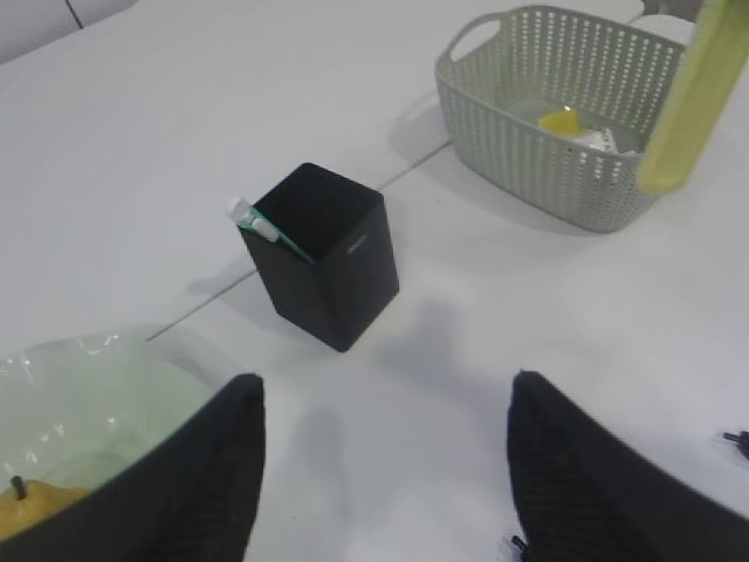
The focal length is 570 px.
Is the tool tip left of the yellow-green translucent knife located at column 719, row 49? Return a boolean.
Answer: true
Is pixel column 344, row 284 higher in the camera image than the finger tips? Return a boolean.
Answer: true
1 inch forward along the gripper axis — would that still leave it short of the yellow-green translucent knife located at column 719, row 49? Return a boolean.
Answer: true
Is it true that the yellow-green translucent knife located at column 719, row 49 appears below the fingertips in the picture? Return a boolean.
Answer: false
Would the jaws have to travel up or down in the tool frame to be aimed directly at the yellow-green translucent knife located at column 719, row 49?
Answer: up
